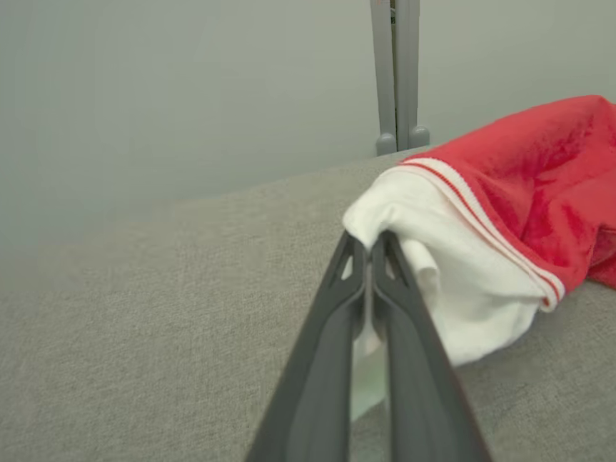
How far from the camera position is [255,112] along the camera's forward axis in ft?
1.923

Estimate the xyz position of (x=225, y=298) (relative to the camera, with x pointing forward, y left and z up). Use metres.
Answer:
(0.241, 0.054, -0.044)

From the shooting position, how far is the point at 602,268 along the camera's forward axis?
17.8 centimetres

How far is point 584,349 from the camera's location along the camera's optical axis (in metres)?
0.159

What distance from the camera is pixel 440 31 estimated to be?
53.1 centimetres

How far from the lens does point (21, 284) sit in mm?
309

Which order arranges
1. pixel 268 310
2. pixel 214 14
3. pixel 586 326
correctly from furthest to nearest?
pixel 214 14 → pixel 268 310 → pixel 586 326

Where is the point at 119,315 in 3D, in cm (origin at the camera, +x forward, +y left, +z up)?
(25.3, 12.6, -5.6)

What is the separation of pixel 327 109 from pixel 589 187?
47.4cm

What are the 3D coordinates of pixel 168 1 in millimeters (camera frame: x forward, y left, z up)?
(473, 187, 309)

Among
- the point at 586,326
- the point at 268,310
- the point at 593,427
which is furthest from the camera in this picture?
the point at 268,310

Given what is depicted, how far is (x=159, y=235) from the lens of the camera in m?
0.316

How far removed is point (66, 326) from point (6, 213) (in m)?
0.534

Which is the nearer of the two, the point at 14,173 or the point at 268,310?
the point at 268,310

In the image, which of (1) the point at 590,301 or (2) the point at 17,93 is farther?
(2) the point at 17,93

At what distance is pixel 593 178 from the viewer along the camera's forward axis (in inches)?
7.46

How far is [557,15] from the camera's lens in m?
0.527

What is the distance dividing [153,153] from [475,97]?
0.589 metres

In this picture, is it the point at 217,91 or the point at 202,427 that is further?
the point at 217,91

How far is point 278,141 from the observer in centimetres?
62.5

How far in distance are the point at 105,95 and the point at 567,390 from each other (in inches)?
25.23

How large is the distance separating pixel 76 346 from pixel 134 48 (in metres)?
0.437

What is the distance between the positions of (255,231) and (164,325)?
95 mm
